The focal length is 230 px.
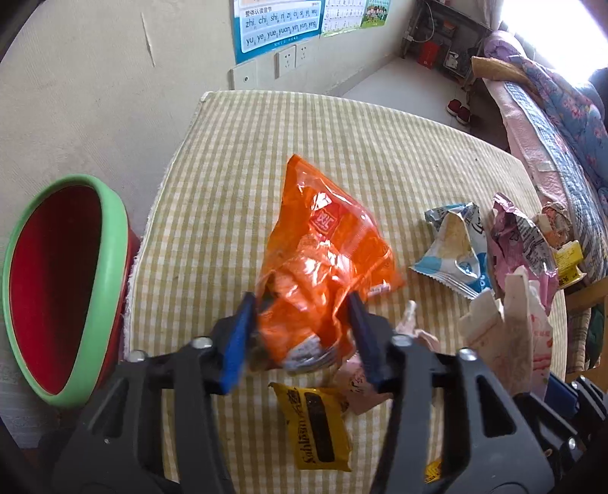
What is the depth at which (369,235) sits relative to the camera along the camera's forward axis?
0.463ft

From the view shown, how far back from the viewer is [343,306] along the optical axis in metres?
0.107

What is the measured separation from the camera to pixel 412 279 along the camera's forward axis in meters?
0.170

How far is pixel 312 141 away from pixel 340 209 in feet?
0.400

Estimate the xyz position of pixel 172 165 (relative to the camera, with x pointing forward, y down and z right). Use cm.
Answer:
(20.1, -7.4, -13.1)

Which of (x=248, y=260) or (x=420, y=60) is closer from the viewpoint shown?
(x=248, y=260)

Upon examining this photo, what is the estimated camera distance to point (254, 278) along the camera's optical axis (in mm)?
162

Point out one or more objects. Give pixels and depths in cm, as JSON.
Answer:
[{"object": "small yellow packet", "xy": [315, 429], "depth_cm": 9.3}, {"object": "orange snack bag", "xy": [323, 243], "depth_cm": 12.4}]

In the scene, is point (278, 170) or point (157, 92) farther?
point (157, 92)

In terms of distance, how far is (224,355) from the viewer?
7.2cm

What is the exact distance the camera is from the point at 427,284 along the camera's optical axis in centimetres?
17.0

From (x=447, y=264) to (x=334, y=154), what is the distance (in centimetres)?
14.5

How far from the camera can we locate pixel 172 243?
0.549ft

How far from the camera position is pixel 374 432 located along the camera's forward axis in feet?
0.387

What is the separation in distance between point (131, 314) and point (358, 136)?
0.275 meters

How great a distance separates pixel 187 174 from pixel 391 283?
19.8 centimetres

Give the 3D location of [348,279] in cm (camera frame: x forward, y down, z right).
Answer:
(11.8, 2.1, 2.4)

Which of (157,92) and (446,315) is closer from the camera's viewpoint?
(446,315)
